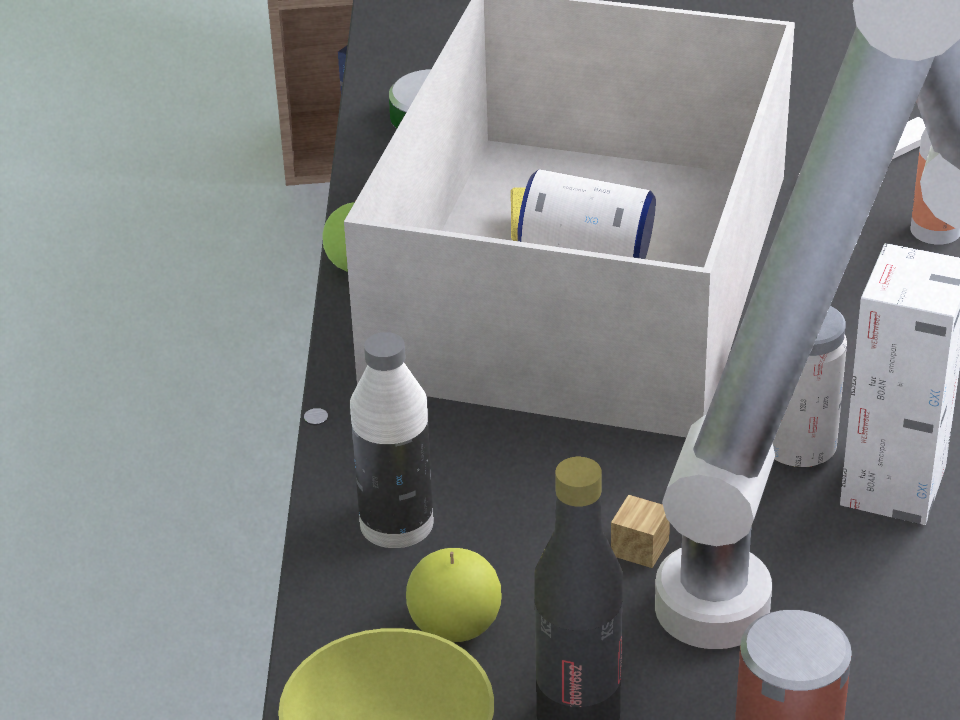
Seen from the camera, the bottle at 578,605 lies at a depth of 4.8 feet.
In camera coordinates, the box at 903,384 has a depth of 5.3 feet.
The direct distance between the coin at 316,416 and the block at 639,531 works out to 1.1 feet.
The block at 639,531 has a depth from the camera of 5.4 feet.
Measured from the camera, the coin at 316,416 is 6.0 feet away.
